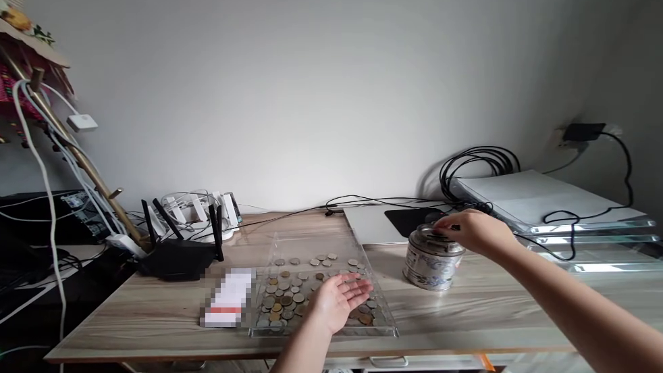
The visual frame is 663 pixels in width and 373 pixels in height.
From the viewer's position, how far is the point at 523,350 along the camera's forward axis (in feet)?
1.278

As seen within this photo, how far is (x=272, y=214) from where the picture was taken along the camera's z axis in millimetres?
858

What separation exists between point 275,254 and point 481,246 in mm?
457

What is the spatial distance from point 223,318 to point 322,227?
1.395ft

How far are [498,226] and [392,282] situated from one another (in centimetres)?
26.6

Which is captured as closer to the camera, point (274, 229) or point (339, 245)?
point (339, 245)

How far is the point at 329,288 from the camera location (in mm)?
366

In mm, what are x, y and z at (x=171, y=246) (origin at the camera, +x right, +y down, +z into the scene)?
(-479, 241, 565)

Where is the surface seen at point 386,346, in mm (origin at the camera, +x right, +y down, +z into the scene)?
(86, 342, 356)

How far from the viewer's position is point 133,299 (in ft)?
1.361

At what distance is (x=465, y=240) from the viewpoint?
376mm

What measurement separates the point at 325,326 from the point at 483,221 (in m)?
0.318

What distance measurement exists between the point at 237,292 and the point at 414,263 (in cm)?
39.7

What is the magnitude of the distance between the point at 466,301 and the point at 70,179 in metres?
1.264

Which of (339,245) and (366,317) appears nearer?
(366,317)

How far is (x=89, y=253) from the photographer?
0.645 m

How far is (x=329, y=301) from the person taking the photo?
1.155ft

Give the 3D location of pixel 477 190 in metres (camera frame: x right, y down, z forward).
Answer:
(0.468, 0.022, 0.808)

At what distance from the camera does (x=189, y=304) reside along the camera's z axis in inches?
16.29

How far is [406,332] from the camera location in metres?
0.376

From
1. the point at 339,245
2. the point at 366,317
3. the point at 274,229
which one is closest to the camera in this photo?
the point at 366,317

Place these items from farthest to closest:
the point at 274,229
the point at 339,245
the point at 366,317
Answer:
1. the point at 274,229
2. the point at 339,245
3. the point at 366,317
